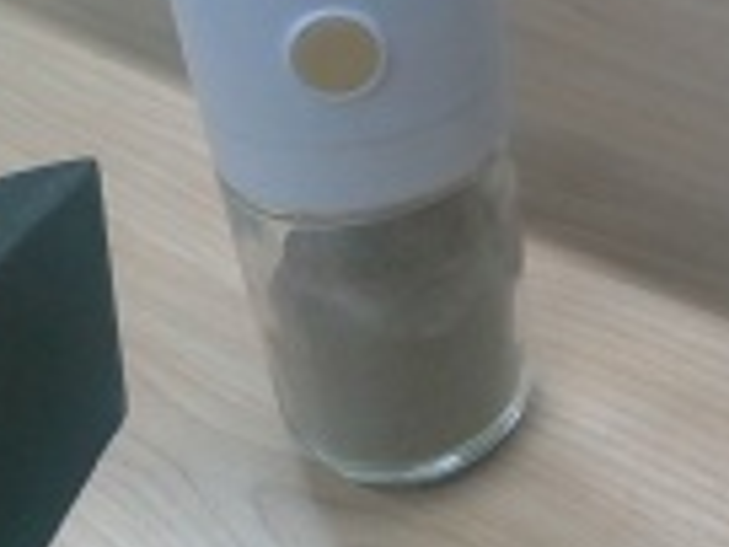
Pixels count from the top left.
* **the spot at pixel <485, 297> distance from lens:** 29.9 centimetres.
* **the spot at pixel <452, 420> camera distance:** 31.6 centimetres.
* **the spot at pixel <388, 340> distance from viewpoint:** 29.6 centimetres.
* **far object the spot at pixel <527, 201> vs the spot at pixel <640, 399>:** The spot at pixel <527, 201>.
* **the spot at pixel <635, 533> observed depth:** 30.6 centimetres.
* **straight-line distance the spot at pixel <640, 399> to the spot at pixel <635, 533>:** 4.8 centimetres.
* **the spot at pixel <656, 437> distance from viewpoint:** 33.0 centimetres.
